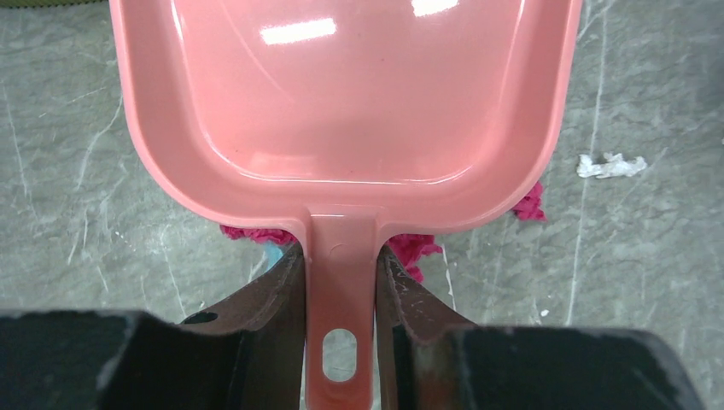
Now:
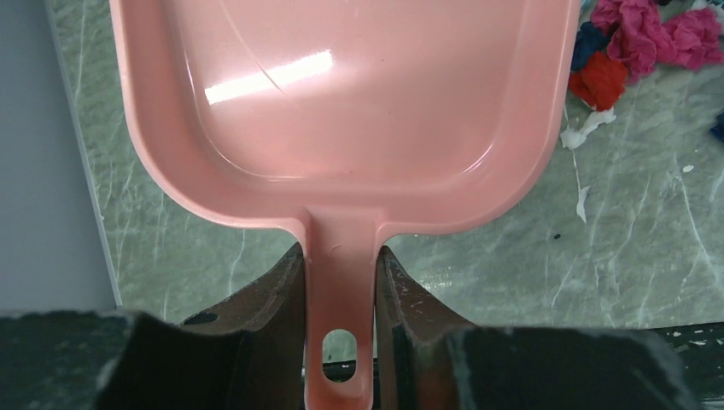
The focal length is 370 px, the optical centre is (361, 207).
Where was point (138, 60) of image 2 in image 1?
moved
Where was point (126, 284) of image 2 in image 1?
out of view
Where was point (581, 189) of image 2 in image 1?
hidden
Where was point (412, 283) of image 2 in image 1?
on the gripper
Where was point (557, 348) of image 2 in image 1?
on the gripper
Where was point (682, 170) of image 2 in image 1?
[541, 314]
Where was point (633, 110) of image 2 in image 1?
[501, 257]
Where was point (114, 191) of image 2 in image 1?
out of view
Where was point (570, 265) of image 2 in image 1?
out of view
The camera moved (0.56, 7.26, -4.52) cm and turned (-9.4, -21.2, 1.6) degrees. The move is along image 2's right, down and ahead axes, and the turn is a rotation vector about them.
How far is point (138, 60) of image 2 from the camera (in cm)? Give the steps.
Match in image 1: it moved, so can't triangulate
Depth by eye ≈ 11.8 cm
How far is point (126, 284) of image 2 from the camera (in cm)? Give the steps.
Match in image 1: out of view, so can't triangulate
Depth by eye ≈ 42.7 cm
